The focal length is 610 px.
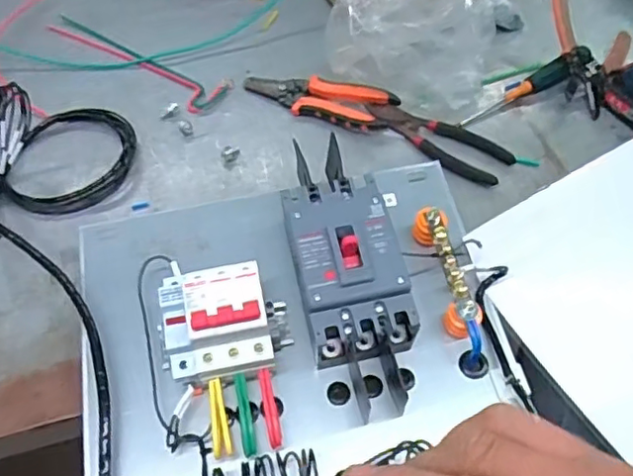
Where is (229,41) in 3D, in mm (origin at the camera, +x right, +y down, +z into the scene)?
(-104, -237, 732)

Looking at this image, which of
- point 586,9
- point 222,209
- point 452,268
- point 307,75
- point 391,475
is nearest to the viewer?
point 391,475

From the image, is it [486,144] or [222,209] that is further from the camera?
[486,144]

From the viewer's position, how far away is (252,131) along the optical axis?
0.632 m

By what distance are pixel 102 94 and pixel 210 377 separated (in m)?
0.380

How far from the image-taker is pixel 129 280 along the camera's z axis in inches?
19.74

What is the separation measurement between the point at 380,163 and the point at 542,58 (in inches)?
9.44

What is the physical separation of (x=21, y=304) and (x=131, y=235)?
11.0 centimetres

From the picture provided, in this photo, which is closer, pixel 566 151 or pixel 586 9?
pixel 566 151

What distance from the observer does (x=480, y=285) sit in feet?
1.615

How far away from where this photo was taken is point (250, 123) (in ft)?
2.096

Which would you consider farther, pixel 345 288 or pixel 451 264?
pixel 451 264

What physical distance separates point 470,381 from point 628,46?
0.461m

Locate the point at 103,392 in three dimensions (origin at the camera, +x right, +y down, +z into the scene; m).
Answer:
(-0.153, 0.111, 0.438)

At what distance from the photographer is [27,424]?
45.8 centimetres

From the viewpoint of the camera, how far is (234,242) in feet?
1.677

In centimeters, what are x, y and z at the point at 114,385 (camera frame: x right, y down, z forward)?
(-15.6, 11.3, 46.9)

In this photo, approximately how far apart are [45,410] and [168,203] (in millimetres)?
210

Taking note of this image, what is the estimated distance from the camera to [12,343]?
0.496m

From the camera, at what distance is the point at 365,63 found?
2.104ft

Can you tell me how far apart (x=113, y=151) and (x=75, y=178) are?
47mm

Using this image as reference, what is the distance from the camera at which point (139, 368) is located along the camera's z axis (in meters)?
0.472

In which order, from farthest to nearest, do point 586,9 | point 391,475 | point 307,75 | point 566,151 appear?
point 586,9 > point 307,75 > point 566,151 > point 391,475
